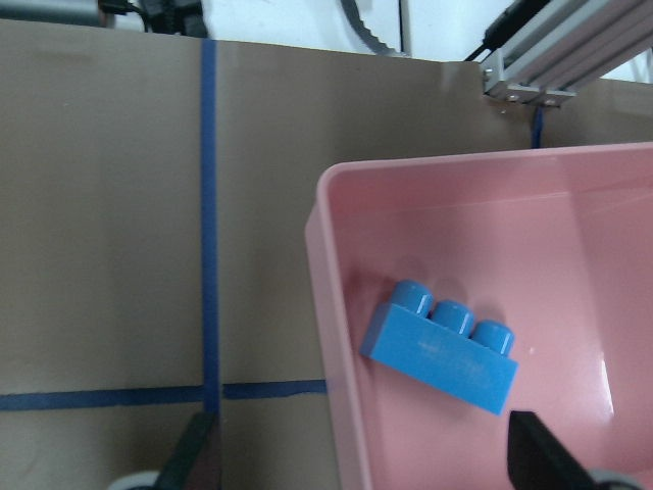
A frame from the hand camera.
Question: i need the depth for the spot at pixel (89, 364)
[centimeters]
Answer: The camera is 29.0 cm from the spot at pixel (89, 364).

Question: I'd like the distance from the camera to the spot at pixel (273, 96). [centimeters]
Answer: 33.0 cm from the camera.

Question: Work out how far the spot at pixel (273, 96) is from the spot at pixel (303, 82). [centimeters]
Answer: About 2.4 cm, straight-line.

Question: From where this photo was taken, how far away is the spot at pixel (514, 108)? [centimeters]
Answer: Depth: 36.8 cm.

Question: What's the spatial distance between the spot at pixel (514, 108) and the spot at pixel (113, 111)? [centimeters]
Answer: roughly 29.1 cm

